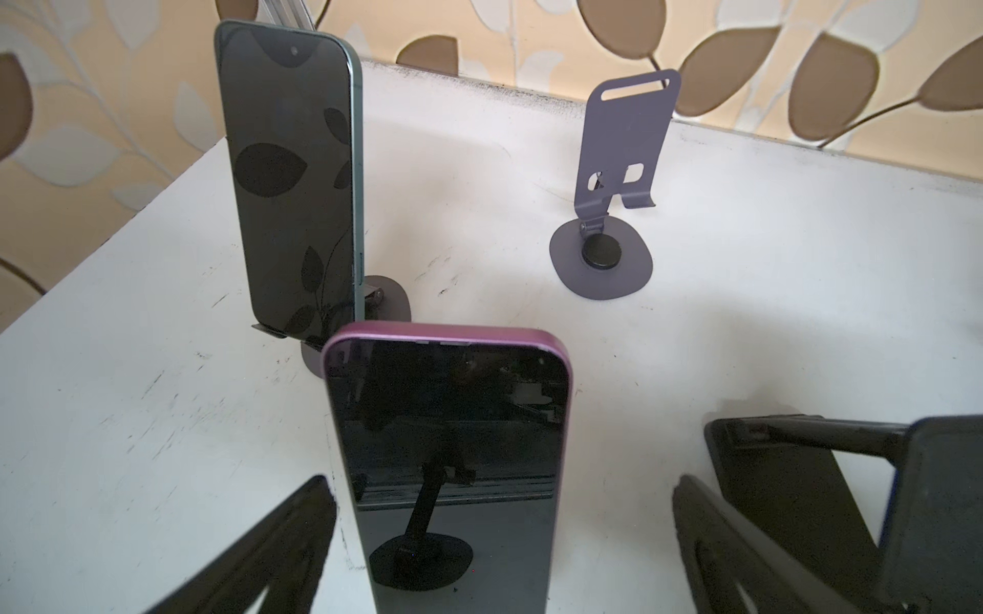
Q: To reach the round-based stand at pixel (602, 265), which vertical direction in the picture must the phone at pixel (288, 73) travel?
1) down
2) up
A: 1)
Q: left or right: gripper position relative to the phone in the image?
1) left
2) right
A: 2)
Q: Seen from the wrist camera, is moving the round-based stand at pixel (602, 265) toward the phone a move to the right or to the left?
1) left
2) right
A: 1)
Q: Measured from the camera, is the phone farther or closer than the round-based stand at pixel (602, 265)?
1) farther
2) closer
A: 2)
